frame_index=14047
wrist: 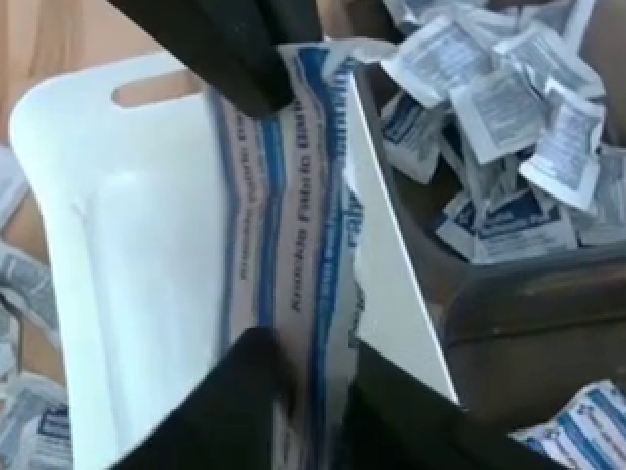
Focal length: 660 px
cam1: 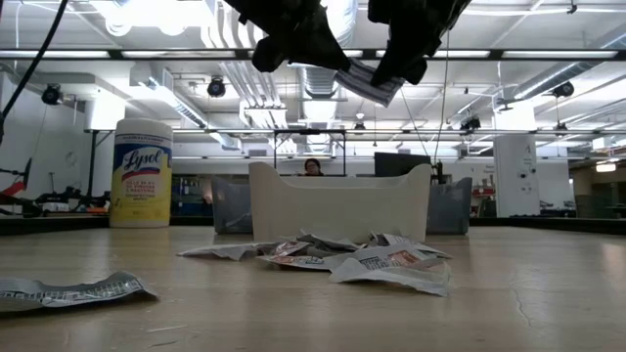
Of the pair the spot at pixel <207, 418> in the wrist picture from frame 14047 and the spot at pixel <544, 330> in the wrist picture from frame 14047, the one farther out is the spot at pixel <544, 330> in the wrist picture from frame 14047.
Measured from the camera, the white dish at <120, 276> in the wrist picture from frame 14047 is 12.4 inches away.
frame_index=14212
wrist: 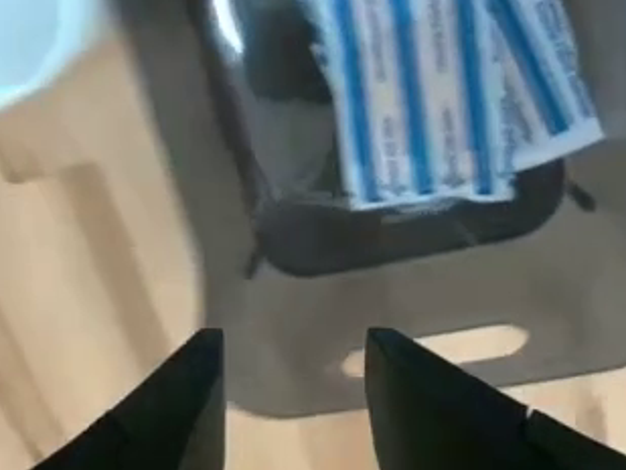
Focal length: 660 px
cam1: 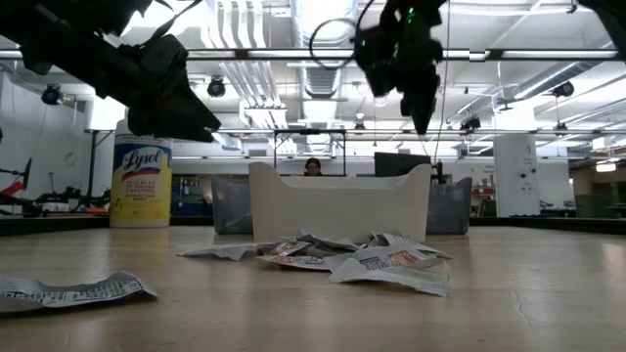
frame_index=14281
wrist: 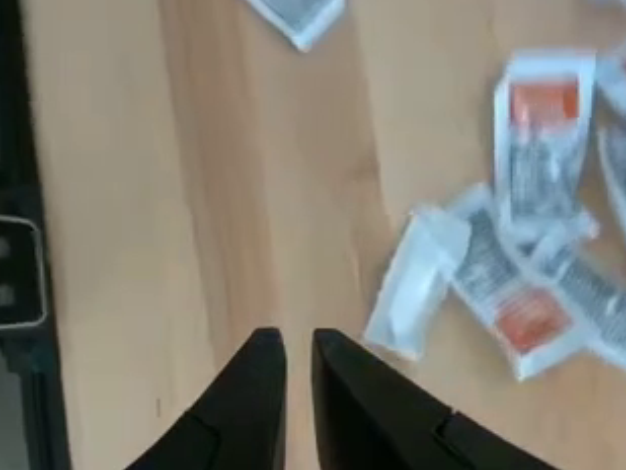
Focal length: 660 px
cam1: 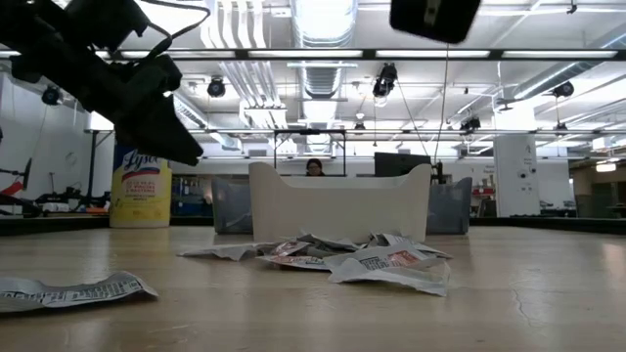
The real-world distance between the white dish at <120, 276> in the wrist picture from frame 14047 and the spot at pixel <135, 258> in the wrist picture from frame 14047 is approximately 0.4 inches.
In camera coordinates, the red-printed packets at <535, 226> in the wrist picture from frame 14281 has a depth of 9.1 inches.
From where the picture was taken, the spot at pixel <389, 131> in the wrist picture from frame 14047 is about 13.1 inches away.
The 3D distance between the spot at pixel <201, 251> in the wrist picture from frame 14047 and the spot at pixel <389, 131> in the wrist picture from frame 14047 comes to 4.4 inches.
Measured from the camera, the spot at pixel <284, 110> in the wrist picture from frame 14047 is 3.5 inches away.
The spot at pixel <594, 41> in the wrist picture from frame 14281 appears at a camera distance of 9.1 inches.
